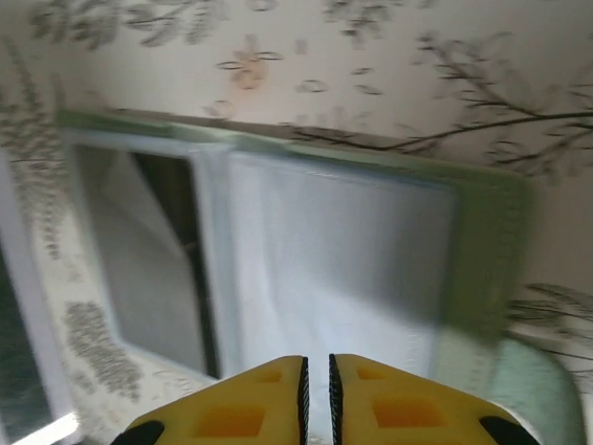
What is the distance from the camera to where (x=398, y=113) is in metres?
0.092

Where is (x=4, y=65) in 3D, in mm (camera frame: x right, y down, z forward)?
(-115, -62, 164)

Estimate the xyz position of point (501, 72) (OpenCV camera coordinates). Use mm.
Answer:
(41, -30, 78)

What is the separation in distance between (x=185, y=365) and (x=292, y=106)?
113 millimetres

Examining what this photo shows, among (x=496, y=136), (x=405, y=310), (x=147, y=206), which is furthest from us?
(x=147, y=206)

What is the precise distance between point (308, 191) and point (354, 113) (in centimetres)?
2.3

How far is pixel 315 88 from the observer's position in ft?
0.329

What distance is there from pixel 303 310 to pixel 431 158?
0.189ft

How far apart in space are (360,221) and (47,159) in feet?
0.470

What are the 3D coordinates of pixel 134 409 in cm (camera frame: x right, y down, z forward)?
(-8.8, 10.2, 22.5)

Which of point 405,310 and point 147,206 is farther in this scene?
point 147,206

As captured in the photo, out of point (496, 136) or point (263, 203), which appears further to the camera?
point (263, 203)

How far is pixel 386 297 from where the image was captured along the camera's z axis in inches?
4.14

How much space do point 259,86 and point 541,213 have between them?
75 millimetres

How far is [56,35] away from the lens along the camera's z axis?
0.142m

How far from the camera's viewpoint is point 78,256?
0.192 metres

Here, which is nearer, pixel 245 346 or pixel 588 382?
pixel 588 382

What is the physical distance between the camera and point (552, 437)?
10.0cm

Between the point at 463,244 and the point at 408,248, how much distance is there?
0.50 inches

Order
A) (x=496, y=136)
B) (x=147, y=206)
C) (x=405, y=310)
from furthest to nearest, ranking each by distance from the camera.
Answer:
(x=147, y=206)
(x=405, y=310)
(x=496, y=136)

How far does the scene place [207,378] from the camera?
16.0 centimetres

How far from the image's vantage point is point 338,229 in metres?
0.105

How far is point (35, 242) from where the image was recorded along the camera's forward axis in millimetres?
209
